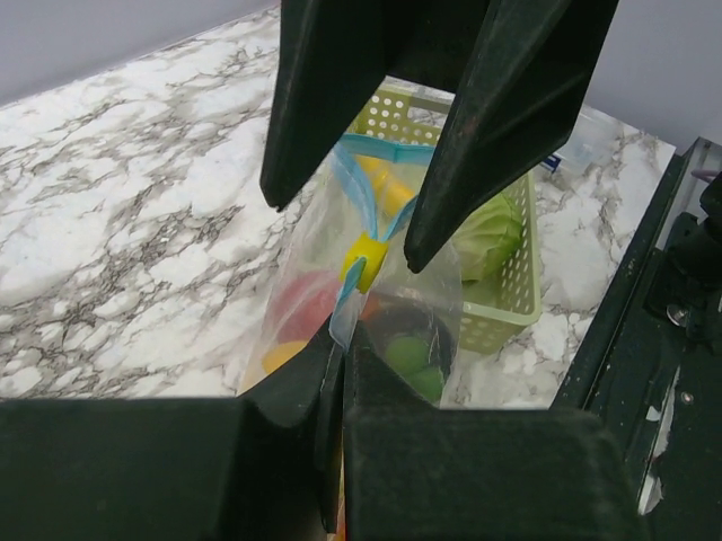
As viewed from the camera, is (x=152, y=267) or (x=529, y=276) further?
(x=152, y=267)

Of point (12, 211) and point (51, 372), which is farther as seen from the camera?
point (12, 211)

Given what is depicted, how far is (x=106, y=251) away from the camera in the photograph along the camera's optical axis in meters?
0.436

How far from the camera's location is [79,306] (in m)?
0.397

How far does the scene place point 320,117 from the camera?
0.145m

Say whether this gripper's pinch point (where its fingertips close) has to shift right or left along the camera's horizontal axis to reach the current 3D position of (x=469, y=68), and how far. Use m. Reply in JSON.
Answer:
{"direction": "right", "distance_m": 0.033}

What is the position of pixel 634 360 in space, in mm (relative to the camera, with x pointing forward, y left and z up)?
(442, -273, -85)

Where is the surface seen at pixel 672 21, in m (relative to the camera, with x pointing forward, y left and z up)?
(0.631, -0.445, 0.366)

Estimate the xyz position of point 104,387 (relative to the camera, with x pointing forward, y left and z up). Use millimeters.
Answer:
(358, 212, -91)

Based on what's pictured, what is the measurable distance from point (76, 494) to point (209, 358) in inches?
14.89

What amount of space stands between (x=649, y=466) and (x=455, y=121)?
0.402m

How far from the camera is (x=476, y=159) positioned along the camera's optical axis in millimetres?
119

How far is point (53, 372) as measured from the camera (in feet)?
1.178

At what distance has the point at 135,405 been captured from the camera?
0.108 feet

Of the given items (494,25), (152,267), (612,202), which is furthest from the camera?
(612,202)

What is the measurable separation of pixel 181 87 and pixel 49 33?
0.521ft

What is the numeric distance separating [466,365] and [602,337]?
158mm

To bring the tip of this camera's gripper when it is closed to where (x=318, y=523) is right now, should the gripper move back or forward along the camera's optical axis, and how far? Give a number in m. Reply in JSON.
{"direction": "back", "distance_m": 0.074}

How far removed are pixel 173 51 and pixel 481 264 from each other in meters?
0.576

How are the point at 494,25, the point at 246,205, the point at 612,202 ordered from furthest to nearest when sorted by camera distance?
the point at 612,202 > the point at 246,205 > the point at 494,25

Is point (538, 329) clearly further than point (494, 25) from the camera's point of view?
Yes

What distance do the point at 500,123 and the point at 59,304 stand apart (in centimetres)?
42.2

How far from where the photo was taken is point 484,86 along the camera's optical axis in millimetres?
108

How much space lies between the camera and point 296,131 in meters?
0.135

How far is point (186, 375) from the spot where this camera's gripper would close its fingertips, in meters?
0.274

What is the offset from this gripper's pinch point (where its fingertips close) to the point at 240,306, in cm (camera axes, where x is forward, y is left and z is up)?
(27.1, 11.1, -1.0)

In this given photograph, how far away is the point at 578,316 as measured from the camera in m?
0.466
